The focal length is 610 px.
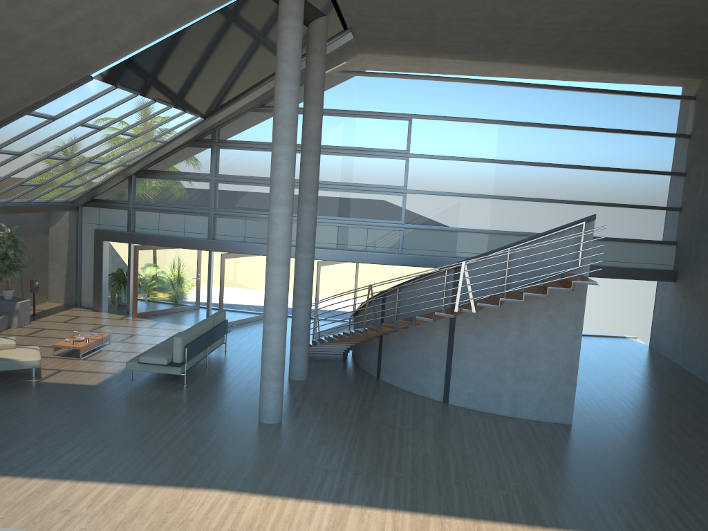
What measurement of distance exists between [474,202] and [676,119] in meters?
5.61

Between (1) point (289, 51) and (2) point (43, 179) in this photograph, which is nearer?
(1) point (289, 51)

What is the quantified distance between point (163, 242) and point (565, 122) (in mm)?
10841

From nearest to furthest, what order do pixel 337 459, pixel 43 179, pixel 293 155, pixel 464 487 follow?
pixel 464 487, pixel 337 459, pixel 293 155, pixel 43 179

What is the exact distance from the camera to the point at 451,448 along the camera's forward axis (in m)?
9.27

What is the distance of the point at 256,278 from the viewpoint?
668 inches

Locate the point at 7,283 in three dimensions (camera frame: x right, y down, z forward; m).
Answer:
(-8.41, 0.43, 14.91)

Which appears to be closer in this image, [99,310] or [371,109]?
[371,109]

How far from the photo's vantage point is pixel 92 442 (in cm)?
866

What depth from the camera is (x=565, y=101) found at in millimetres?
15442

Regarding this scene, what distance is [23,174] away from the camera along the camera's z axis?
1250 centimetres

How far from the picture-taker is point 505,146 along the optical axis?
15.4 metres

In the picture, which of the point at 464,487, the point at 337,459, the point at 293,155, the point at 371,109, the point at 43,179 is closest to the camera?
the point at 464,487

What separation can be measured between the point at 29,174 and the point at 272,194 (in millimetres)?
6413

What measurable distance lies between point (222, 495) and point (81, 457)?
2.18 m

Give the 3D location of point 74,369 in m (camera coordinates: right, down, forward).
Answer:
(-5.40, 2.01, 11.83)

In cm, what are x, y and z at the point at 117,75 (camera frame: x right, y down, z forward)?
(-376, -303, 975)

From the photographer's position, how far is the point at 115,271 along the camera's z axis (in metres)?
19.6

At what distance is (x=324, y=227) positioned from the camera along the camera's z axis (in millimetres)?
15724

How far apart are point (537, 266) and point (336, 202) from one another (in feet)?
21.4

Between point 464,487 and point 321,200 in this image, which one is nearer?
point 464,487

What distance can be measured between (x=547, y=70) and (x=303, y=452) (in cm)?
1159

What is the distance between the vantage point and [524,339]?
10595mm
